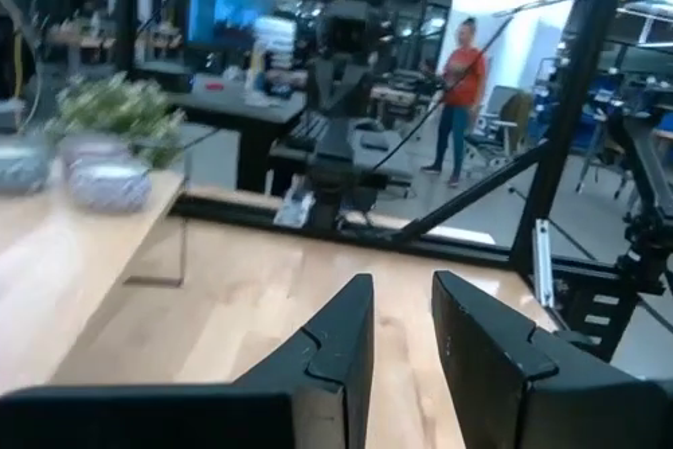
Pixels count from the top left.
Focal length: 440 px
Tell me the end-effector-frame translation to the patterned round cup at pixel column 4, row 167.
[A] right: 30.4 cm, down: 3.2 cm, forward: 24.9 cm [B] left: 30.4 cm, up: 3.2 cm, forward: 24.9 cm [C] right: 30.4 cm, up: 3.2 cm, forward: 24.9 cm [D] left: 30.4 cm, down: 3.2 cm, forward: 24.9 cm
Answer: D
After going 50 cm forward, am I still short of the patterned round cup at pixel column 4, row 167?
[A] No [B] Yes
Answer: A
